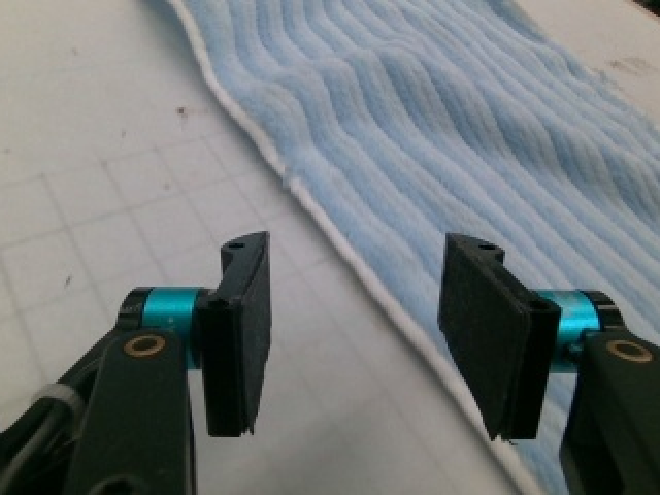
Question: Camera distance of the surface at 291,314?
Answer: About 0.141 m

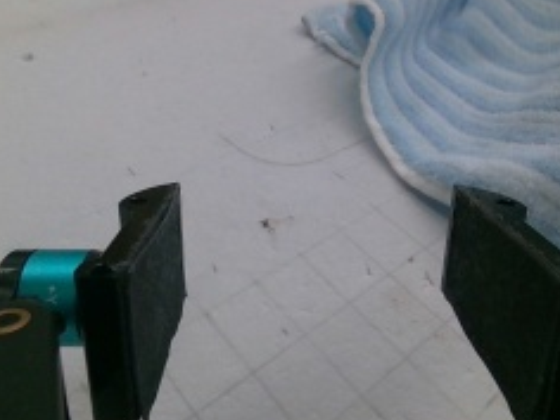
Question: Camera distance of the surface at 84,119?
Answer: About 0.215 m

